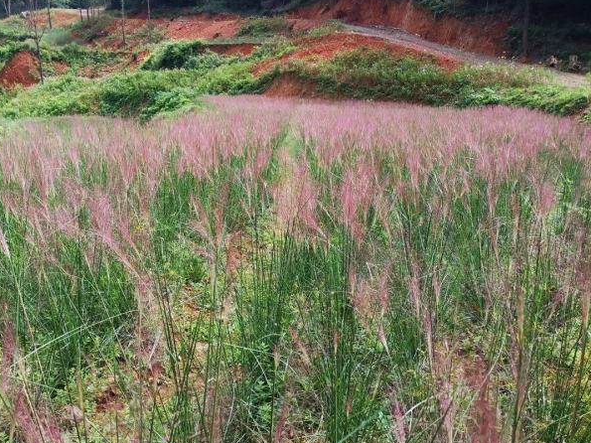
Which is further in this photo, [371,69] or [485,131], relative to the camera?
[371,69]

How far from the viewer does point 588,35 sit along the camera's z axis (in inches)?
783

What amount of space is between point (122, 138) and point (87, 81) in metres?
22.2

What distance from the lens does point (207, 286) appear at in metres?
2.07

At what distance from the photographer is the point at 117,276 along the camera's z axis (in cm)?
220

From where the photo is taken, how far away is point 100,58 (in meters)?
33.0

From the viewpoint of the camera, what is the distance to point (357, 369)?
1621 millimetres

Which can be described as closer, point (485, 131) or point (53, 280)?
point (53, 280)

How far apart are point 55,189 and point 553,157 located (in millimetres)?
4154

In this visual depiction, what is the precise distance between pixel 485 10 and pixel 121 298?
82.4 feet

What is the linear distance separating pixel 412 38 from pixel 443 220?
76.7 ft

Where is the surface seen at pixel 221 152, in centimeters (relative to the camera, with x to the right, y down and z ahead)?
(-60, -56, 381)

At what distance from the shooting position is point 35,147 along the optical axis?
12.4 feet

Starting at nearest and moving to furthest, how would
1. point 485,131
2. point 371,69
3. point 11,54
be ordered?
point 485,131, point 371,69, point 11,54

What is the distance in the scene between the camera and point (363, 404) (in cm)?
143

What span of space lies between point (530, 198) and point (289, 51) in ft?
58.3

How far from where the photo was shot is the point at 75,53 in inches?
1293

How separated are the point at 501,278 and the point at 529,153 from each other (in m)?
3.14

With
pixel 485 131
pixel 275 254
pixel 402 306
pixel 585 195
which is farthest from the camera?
pixel 485 131

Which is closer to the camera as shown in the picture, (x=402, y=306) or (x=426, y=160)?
(x=402, y=306)

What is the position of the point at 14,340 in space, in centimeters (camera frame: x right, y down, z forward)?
(-70, 29, 114)

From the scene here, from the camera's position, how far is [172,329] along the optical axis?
121 cm

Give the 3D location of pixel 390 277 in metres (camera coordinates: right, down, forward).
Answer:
(0.38, 0.22, 1.91)
